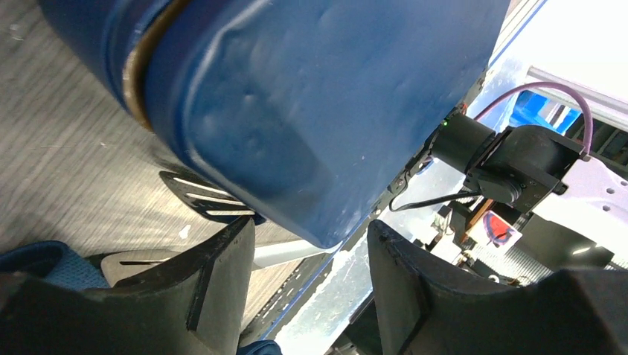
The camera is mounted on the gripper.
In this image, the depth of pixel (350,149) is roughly 13.7cm.
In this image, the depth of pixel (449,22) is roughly 14.0cm.
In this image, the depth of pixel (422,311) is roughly 7.0cm.
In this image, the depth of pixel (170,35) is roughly 6.8cm.
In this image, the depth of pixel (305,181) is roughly 12.6cm.
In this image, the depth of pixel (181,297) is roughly 6.6cm.
